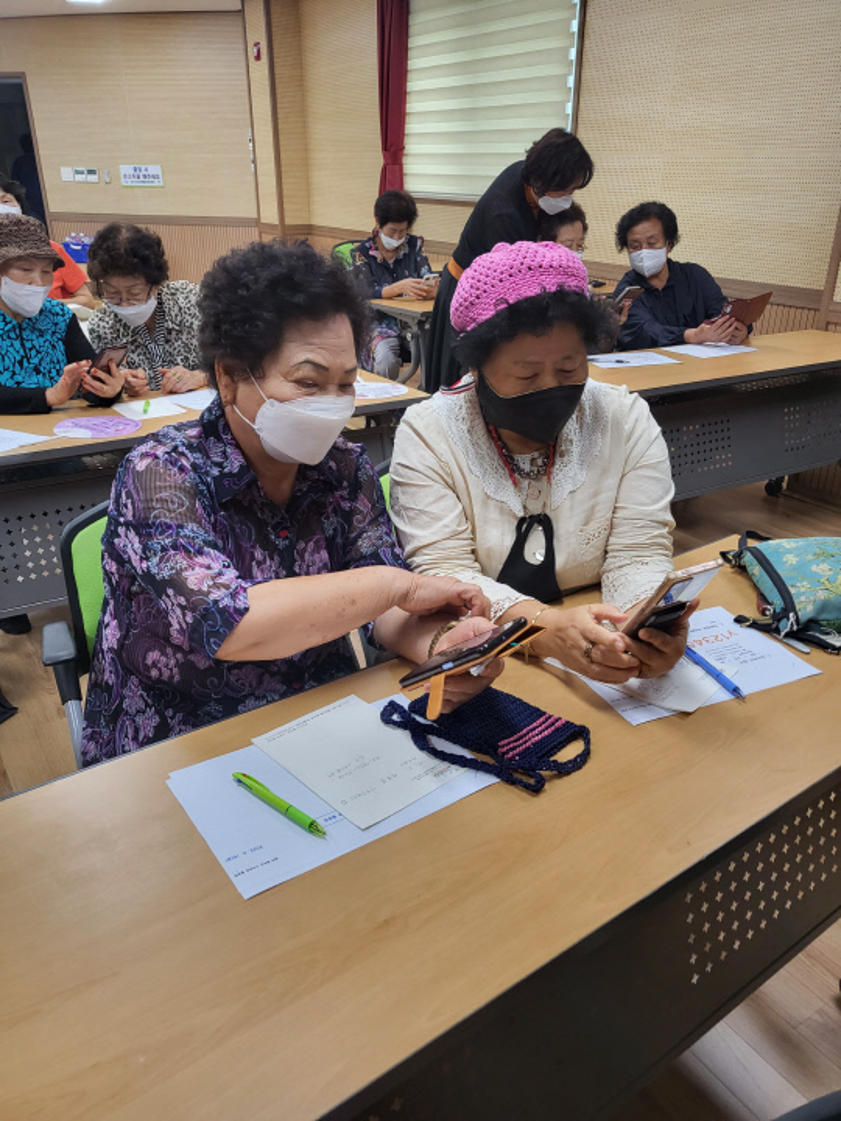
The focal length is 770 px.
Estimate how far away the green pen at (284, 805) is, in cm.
91.5
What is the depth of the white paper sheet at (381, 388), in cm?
290.0
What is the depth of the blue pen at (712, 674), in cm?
121.7
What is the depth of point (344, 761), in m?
1.01
